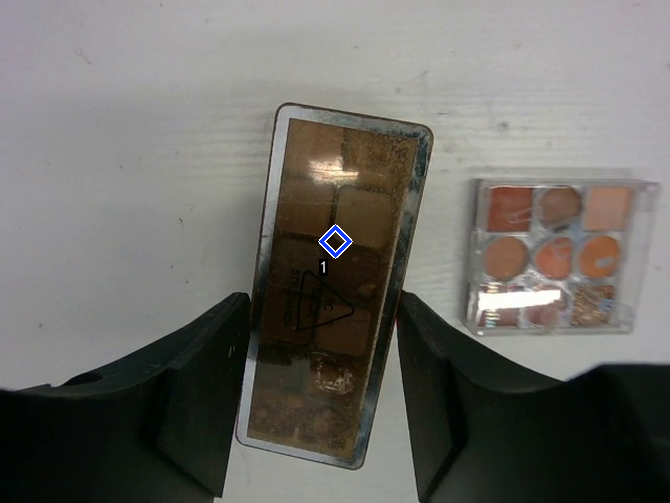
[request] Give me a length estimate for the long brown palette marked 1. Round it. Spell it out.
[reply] twelve centimetres
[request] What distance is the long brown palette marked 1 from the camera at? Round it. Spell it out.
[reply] fourteen centimetres
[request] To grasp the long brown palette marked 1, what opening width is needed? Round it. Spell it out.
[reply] five centimetres
